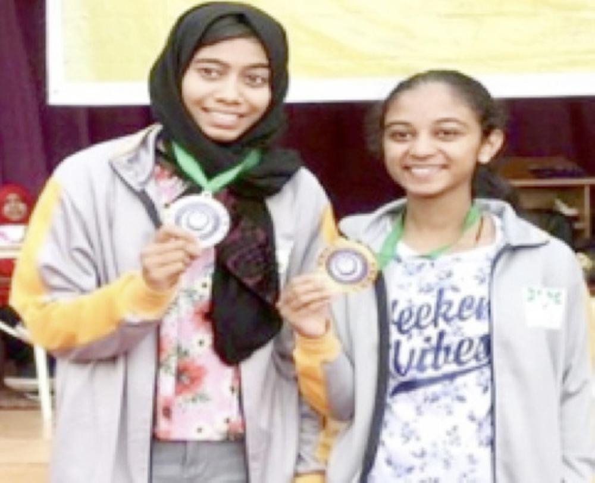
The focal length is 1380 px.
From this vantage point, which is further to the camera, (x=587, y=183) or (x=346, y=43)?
(x=587, y=183)

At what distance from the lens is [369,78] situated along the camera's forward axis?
14.8 feet

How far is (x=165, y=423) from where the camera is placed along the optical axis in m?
2.55

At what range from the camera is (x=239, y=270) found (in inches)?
101

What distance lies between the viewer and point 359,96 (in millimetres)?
4516

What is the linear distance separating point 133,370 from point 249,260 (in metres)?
0.29

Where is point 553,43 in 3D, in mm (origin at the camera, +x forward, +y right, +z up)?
(4473, 828, 642)

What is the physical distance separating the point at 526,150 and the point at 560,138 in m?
0.15

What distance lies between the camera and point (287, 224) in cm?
265

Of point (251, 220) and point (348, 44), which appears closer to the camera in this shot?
point (251, 220)

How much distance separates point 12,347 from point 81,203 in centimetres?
307

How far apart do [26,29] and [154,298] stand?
10.4 feet

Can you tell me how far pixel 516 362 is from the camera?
259cm

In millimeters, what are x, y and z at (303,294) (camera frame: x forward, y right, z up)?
(2465, 11, -94)

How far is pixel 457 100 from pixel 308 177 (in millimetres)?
328

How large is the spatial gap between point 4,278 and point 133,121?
3.32 ft

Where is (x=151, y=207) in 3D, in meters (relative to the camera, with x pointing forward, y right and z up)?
(2.56, -0.27, 0.06)

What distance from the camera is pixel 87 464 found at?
100 inches

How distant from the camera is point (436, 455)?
2.59 metres

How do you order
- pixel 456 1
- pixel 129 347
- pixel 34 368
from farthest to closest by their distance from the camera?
pixel 34 368, pixel 456 1, pixel 129 347

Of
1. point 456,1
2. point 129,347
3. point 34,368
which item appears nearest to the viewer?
point 129,347

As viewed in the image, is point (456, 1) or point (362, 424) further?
point (456, 1)

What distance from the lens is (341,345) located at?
2678mm
